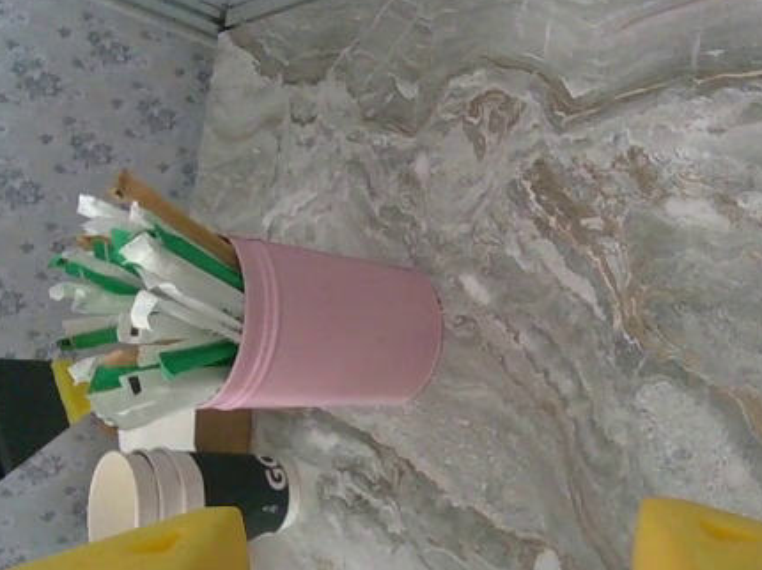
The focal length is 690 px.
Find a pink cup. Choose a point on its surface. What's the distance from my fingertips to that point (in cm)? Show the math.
Where the fingertips would meet: at (440, 535), depth ≈ 9.3 cm
Pink cup: at (342, 330), depth ≈ 42.5 cm
Ahead = object depth − fingertip depth = 42.5 − 9.3 = 33.2 cm
Right of the fingertips ≈ -5.6 cm
Down from the fingertips ≈ -0.1 cm
Straight-line distance = √(ahead² + right² + down²) = √(33.2² + (-5.6)² + (-0.1)²) = 33.7 cm
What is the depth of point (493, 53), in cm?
49.0
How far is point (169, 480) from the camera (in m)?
0.490
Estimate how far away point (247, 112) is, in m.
0.720
